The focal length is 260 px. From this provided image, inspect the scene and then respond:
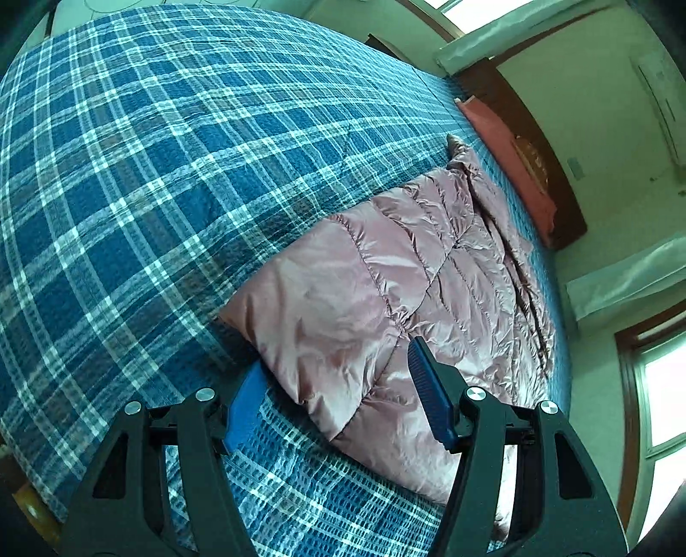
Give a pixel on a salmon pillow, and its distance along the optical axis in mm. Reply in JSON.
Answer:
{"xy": [509, 163], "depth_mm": 1131}

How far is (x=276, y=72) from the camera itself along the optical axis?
0.207 meters

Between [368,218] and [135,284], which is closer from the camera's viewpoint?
[135,284]

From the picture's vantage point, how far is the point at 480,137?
105.9 cm

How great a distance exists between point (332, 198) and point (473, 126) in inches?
52.79

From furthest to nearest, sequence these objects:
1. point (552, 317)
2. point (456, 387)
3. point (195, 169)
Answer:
point (552, 317) → point (195, 169) → point (456, 387)

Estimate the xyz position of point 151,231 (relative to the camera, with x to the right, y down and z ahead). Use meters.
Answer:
(-0.094, -0.023, 0.104)

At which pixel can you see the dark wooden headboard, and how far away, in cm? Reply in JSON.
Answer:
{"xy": [535, 141], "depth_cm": 127.6}

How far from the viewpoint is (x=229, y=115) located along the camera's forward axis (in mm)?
155

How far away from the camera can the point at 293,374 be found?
0.346ft

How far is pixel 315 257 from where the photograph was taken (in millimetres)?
130

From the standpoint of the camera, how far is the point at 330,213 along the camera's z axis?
0.185 m

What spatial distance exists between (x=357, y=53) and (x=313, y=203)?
1.537 feet

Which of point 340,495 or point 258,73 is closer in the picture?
point 340,495

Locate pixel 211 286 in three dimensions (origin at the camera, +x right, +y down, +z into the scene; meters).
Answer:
(-0.064, 0.004, 0.118)

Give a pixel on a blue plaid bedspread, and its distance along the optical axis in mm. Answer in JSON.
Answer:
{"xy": [141, 181], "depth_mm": 105}

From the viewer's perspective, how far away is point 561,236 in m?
1.471

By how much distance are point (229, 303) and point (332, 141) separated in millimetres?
181

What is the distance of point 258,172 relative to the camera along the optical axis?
15.7 centimetres

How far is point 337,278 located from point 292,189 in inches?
3.01
